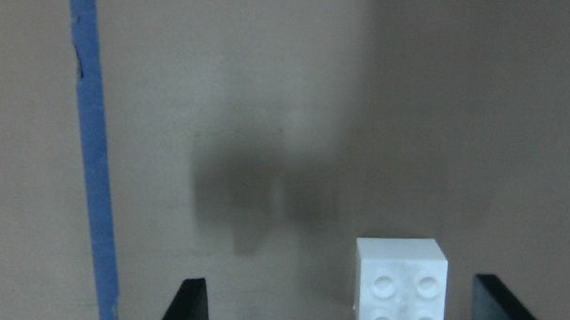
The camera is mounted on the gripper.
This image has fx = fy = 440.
Question: What lateral and vertical jog brings the TCP onto the line toward the block located at <401, 300>? I need it in cm. Roughly is fine.
Answer: 2cm to the right and 0cm down

